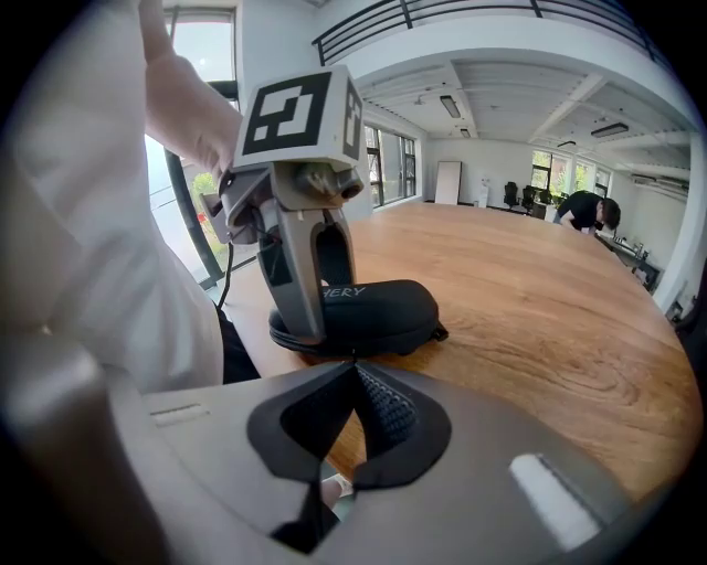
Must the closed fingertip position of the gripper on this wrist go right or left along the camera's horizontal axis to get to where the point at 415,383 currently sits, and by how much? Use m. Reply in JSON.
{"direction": "right", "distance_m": 0.039}

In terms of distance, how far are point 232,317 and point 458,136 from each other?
625.2 cm

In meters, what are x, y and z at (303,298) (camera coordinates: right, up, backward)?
(-0.034, -0.013, -0.107)

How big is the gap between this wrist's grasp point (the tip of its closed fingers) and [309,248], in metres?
0.078

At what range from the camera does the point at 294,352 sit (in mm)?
182

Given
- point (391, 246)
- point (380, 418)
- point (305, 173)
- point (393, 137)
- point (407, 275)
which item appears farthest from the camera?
point (393, 137)

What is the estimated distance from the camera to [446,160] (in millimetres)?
4228

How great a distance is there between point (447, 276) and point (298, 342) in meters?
0.245

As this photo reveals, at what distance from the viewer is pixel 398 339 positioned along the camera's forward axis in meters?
0.133

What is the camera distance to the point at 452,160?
412.9 centimetres

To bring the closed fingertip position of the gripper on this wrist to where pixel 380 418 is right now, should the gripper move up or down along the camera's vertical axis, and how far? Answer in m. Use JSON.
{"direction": "down", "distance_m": 0.020}

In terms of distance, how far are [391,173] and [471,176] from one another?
251.7 centimetres

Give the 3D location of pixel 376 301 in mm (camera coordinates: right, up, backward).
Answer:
(18, -19, -137)

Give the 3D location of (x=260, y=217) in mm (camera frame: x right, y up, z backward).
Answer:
(-65, 42, -103)

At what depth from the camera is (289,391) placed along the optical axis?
0.062 meters

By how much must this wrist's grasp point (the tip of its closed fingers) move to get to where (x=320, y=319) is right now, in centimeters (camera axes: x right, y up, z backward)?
(-1.8, 2.4, -1.2)

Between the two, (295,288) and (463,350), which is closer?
(295,288)

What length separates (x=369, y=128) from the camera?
3.099 metres

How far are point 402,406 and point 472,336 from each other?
148 millimetres

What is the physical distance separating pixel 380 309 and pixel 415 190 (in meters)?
6.054

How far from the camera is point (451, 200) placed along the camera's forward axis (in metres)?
4.633

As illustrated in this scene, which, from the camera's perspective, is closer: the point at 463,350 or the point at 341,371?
the point at 341,371

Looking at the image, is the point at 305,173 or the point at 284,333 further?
the point at 284,333

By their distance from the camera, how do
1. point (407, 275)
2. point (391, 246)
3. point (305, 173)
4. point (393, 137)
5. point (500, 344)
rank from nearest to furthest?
1. point (305, 173)
2. point (500, 344)
3. point (407, 275)
4. point (391, 246)
5. point (393, 137)

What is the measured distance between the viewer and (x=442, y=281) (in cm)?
24.9

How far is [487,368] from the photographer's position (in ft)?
0.415
